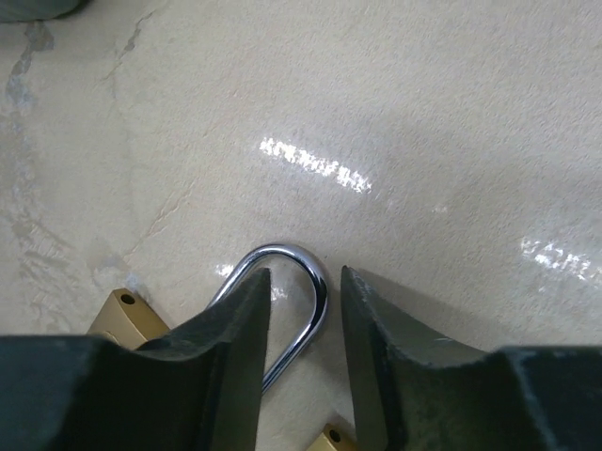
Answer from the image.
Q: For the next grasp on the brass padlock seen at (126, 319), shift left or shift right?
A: left
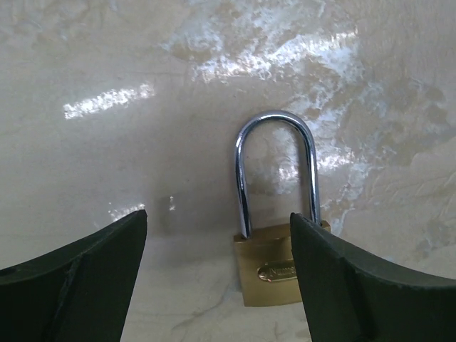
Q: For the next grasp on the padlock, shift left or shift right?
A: right
